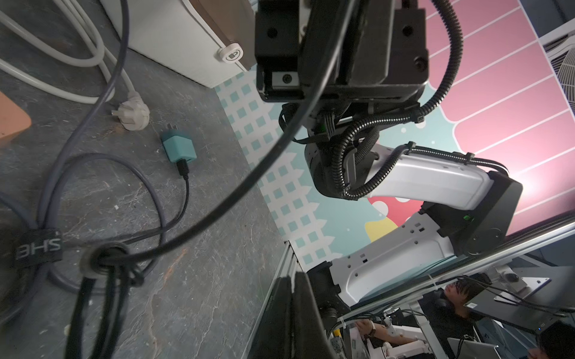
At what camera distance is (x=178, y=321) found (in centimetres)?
21.6

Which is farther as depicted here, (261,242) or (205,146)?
(261,242)

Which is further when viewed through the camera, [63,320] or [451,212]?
[451,212]

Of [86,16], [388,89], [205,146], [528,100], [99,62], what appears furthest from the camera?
[528,100]

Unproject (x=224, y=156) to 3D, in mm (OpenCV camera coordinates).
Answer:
(-168, -44, 517)

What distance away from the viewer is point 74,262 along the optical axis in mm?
159

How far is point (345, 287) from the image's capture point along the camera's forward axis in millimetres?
343

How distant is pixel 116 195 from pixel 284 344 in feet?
0.791

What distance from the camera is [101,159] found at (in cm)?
21.4

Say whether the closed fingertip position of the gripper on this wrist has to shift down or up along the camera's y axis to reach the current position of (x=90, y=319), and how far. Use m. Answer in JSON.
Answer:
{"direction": "down", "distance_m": 0.054}

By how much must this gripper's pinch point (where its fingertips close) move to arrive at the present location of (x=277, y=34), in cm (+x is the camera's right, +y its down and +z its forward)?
(-0.8, -12.8, 2.4)

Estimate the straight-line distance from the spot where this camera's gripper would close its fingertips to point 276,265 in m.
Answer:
0.470

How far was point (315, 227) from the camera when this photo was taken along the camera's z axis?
0.693 metres

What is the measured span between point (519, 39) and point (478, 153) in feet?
1.060

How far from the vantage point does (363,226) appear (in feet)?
2.201

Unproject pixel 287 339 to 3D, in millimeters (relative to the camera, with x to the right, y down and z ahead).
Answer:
(-1, 46, 60)

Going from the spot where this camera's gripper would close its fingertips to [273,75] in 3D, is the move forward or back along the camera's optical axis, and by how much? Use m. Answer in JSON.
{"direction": "forward", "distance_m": 0.030}

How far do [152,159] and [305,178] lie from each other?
0.478 meters

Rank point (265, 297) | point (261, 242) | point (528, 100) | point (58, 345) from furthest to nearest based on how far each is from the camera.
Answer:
point (528, 100)
point (261, 242)
point (265, 297)
point (58, 345)

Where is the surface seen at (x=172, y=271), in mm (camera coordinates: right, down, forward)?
(-138, 107, 236)

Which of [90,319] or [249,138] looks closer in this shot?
[90,319]

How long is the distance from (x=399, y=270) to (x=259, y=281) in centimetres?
26.3

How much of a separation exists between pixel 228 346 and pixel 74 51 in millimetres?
393

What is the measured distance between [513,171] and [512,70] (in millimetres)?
277

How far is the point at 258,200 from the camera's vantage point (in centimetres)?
61.0

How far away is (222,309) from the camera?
28.3 centimetres

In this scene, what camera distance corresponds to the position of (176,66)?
430 millimetres
